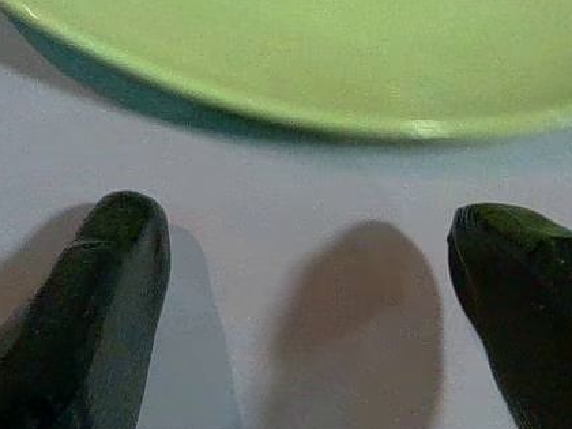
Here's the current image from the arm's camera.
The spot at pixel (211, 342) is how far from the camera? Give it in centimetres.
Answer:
Approx. 10.2 centimetres.
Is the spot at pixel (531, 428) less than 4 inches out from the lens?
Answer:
Yes.
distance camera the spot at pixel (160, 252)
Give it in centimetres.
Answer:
Approx. 9.1 centimetres.
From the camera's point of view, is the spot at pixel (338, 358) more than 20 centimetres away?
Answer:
No.
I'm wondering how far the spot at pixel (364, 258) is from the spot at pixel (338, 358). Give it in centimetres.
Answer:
Approx. 2.2 centimetres.
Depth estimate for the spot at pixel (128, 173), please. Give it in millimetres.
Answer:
Approx. 116 millimetres.
